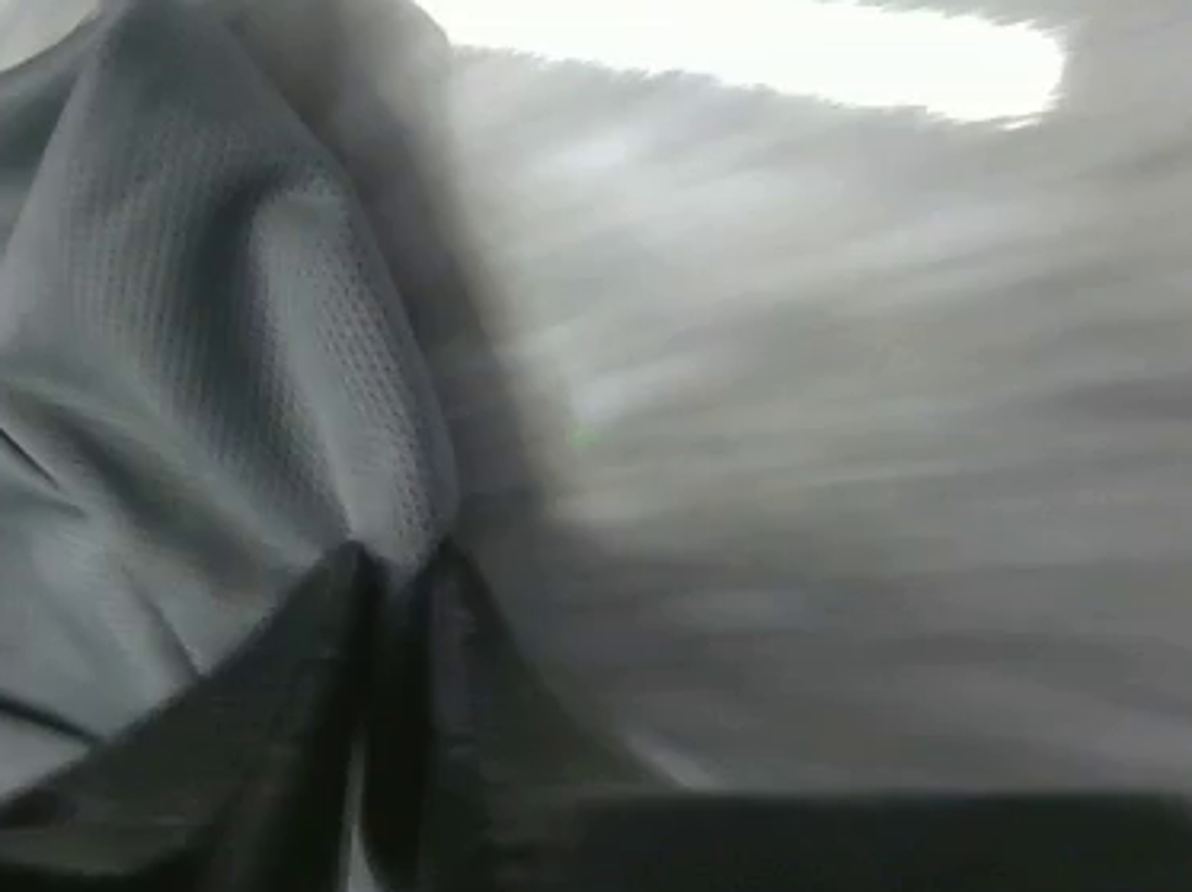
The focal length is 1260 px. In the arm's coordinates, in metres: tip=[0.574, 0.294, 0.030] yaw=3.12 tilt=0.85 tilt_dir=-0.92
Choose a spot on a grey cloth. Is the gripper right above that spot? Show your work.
Grey cloth: at (135, 388)
Where the gripper would land: (416, 568)
Gap right in the image ≈ -0.030 m
Gap up in the image ≈ 0.021 m
Image right, in the arm's axes = (cos(yaw), sin(yaw)) = (cos(3.12), sin(3.12)) = (-1.000, 0.022)
Image up, in the arm's axes = (-sin(yaw), cos(yaw)) = (-0.022, -1.000)
Move = gap right · image right + gap up · image up = -0.030 · (-1.000, 0.022) + 0.021 · (-0.022, -1.000) = (0.030, -0.022) m
New position = tip + move = (0.574, 0.294) + (0.030, -0.022) = (0.604, 0.272) m
Length of the move = √(0.030² + (-0.022)²) = 0.037 m
Lined up (within 0.02 m)? 0.037 ≥ 0.02, so no
